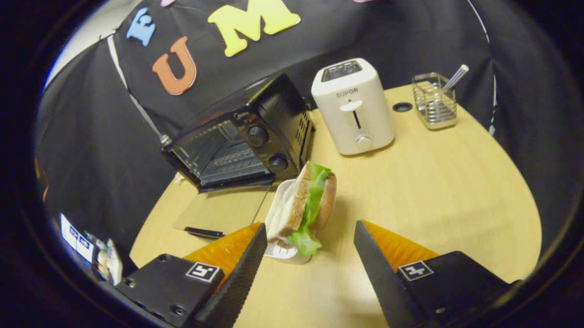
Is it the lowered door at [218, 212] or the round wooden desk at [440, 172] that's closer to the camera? round wooden desk
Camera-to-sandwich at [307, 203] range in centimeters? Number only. 18.6
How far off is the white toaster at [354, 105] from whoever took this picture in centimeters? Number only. 28.0
